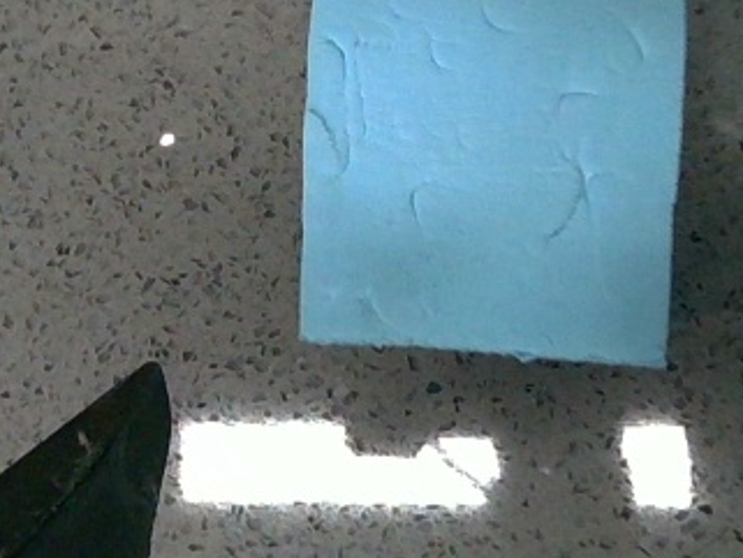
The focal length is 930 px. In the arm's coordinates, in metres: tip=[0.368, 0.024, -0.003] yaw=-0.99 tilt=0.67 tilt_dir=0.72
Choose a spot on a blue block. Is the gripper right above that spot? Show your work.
Blue block: at (494, 130)
Spot straight below the gripper: (535, 368)
Offset right in the picture ≈ -0.006 m
Offset up in the picture ≈ 0.036 m
Picture right, in the arm's axes = (cos(yaw), sin(yaw)) = (cos(-0.99), sin(-0.99)) = (0.549, -0.836)
Picture up, in the arm's axes = (-sin(yaw), cos(yaw)) = (0.836, 0.549)
Move = offset right × picture right + offset up × picture up = -0.006 × (0.549, -0.836) + 0.036 × (0.836, 0.549) = (0.027, 0.025) m
Goal = tip + move = (0.368, 0.024) + (0.027, 0.025) = (0.395, 0.049) m
Length of the move = √(0.027² + 0.025²) = 0.037 m
Lined up (within 0.02 m)? 0.037 ≥ 0.02, so no
